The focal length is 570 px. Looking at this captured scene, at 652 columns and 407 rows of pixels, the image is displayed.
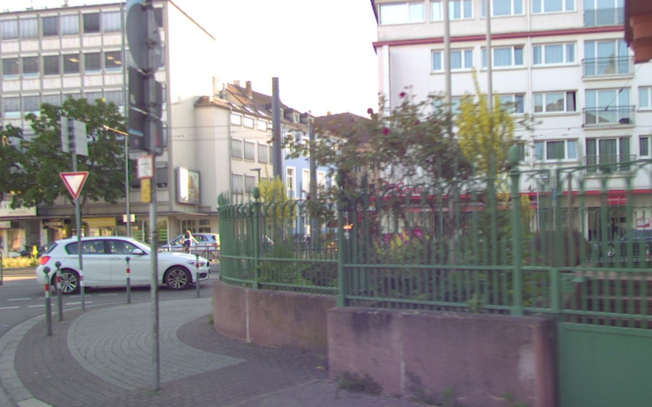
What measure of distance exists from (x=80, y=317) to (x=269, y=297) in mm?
5384

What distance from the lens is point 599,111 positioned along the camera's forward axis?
3327 centimetres

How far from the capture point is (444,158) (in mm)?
4823

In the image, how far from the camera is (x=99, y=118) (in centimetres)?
4015

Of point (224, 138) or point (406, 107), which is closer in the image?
point (406, 107)

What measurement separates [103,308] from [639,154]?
10603mm

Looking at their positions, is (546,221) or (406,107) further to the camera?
(406,107)

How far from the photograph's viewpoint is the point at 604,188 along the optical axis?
3550mm

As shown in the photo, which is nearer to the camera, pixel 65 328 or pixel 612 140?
pixel 612 140

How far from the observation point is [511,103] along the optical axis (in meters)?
4.57

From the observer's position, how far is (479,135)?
464 centimetres

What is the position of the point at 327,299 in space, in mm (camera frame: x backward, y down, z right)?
(-5904, 980, 29)

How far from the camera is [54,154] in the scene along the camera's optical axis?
40521 millimetres

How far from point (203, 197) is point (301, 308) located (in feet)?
148

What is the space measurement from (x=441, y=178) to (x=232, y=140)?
48282mm

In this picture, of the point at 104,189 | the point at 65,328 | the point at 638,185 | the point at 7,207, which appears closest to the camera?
the point at 638,185

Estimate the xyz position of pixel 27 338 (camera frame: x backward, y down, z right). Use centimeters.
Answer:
(-855, 194, -437)

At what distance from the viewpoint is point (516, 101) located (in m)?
4.55

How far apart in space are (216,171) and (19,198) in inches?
591

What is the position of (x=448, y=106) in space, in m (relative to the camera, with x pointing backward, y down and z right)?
(-4.84, -0.80, 1.05)

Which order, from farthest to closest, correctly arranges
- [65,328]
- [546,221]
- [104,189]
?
1. [104,189]
2. [65,328]
3. [546,221]

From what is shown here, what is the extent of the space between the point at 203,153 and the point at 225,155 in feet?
6.27

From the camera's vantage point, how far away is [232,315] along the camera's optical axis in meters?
7.16
